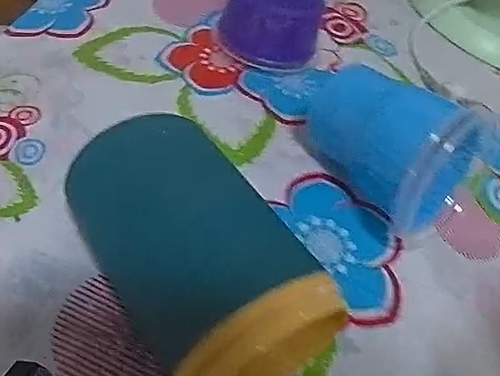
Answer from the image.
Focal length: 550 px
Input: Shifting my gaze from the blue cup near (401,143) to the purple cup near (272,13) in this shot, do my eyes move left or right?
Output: Left.
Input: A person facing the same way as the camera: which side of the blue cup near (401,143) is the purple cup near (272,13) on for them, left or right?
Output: Left.
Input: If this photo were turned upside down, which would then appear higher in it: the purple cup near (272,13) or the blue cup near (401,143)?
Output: The blue cup.
